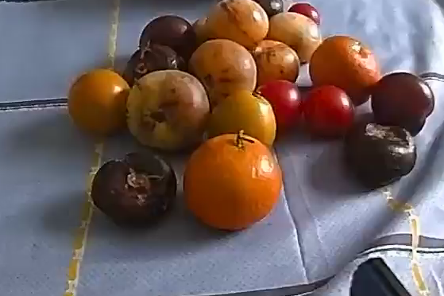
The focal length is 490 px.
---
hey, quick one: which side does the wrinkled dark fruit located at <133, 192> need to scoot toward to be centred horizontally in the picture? right
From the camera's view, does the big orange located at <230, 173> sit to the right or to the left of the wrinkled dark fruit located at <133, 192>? right
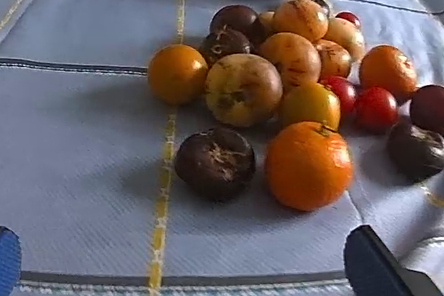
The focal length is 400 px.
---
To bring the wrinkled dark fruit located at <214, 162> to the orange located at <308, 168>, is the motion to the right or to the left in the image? right
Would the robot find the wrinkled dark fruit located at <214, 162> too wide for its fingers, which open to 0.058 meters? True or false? false
